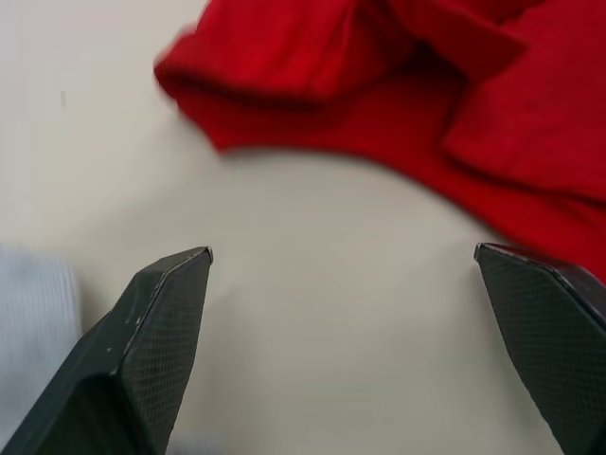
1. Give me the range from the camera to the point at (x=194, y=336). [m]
0.084
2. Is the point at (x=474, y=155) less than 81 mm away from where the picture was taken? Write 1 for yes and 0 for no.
0
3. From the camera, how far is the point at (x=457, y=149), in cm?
11.3
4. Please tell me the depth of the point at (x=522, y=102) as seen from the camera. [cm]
11.2
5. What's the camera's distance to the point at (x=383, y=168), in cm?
11.9
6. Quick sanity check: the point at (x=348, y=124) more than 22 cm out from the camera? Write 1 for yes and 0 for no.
0
